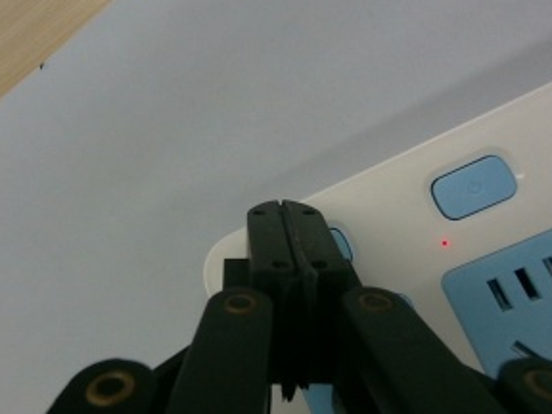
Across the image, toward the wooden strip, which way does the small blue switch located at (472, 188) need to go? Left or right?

Left

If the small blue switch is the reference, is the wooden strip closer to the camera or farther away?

Farther

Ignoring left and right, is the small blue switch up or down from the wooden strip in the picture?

Down

